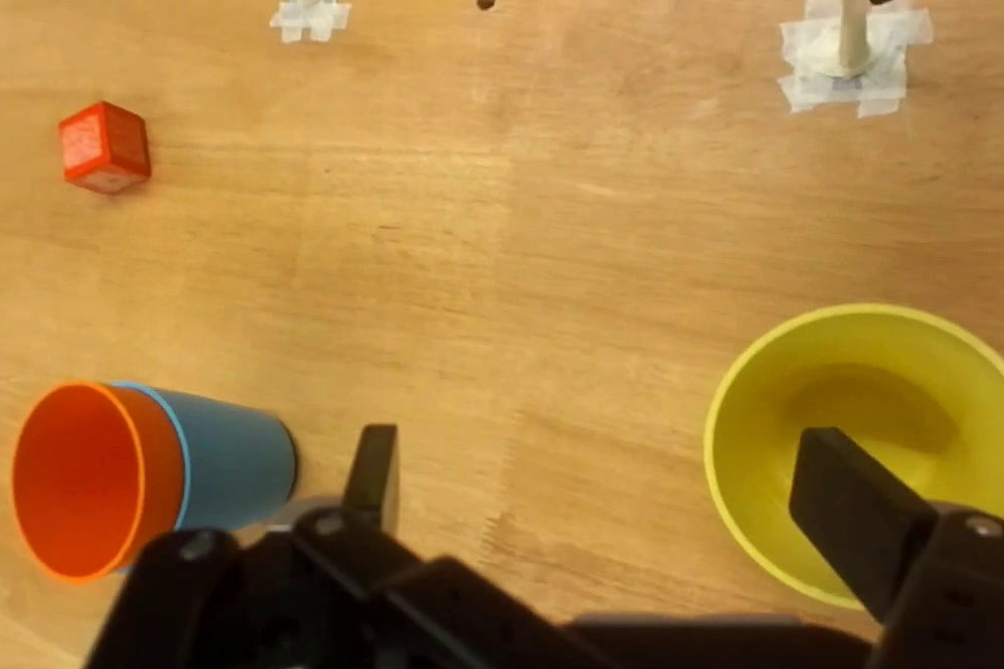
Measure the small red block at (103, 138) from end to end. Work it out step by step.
True span ≈ 4.9 cm
Edge pixels: (100, 102), (109, 193)
Span in the image = √((109 - 100)² + (193 - 102)²) = 91 px
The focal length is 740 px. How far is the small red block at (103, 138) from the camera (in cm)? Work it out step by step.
Depth = focal length · true span / span in the image = 740 · 4.9 / 91 = 39.8 cm
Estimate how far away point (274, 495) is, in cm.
35.0
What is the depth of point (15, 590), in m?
0.452
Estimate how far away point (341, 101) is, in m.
0.368
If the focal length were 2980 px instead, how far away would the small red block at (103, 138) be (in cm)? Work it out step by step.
Depth = focal length · true span / span in the image = 2980 · 4.9 / 91 = 160.5 cm
